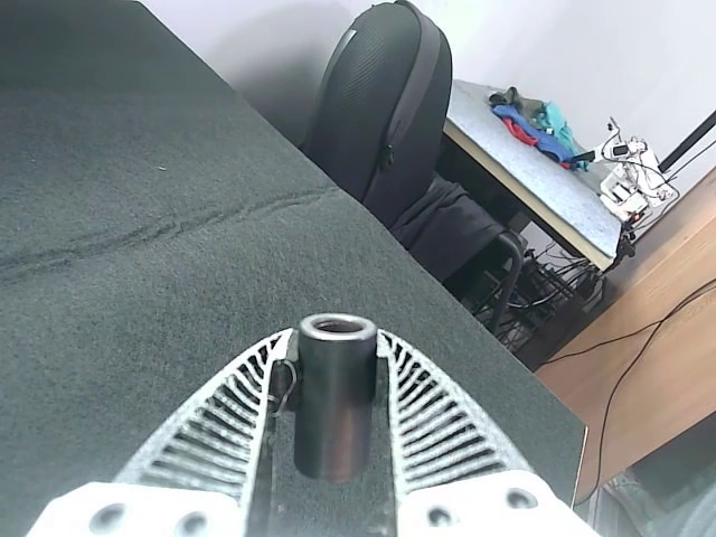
**Question:** For my depth test, please say which of pixel (x=20, y=77) and the sleeve located at (x=333, y=408) is the farther object.
**Answer:** Pixel (x=20, y=77)

**Question:** How far would I have to move to get from the sleeve located at (x=333, y=408) to pixel (x=91, y=40) in a straight line? Round it. Don't use digits.
**Answer:** Forty-three centimetres

**Question:** Tell me how far into the scene pixel (x=91, y=40) sits, measured from the camera. Round it. Don't use digits.
**Answer:** Forty-two centimetres

**Question:** how far apart pixel (x=477, y=417) and pixel (x=655, y=264)
Round it. Don't use digits.
**Answer:** Ninety-five centimetres

**Question:** Find the real distance, not the image one, between pixel (x=659, y=95) and pixel (x=379, y=114). Round it. Don't use digits.
**Answer:** Ninety-three centimetres

